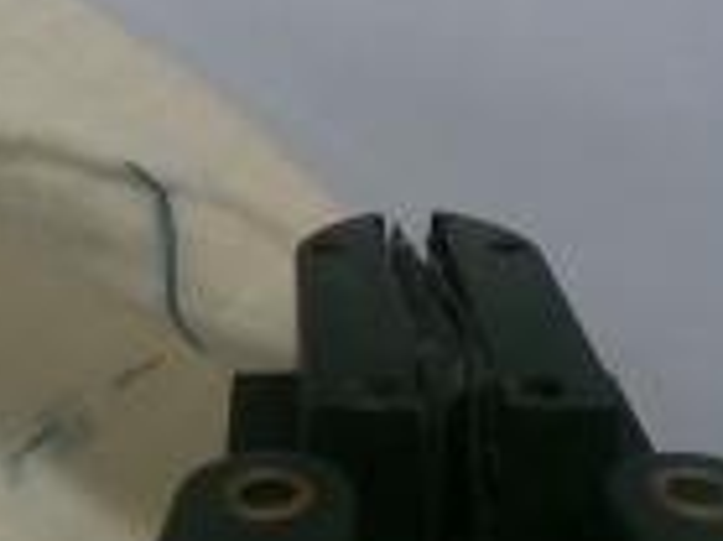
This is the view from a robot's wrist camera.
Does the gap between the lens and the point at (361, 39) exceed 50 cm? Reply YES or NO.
NO
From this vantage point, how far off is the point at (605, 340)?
approximately 17.4 cm
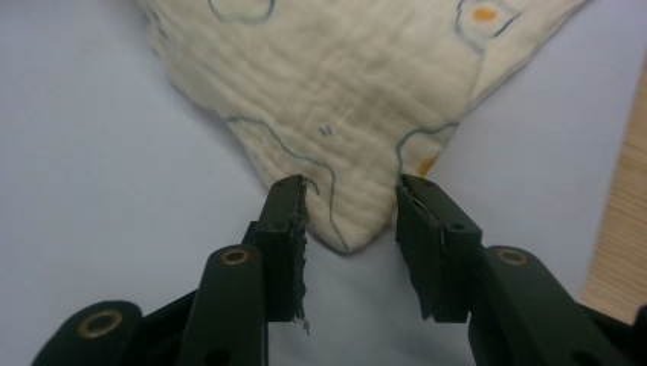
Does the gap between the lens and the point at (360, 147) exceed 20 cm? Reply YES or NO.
NO
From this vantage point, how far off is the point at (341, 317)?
approximately 11.2 cm
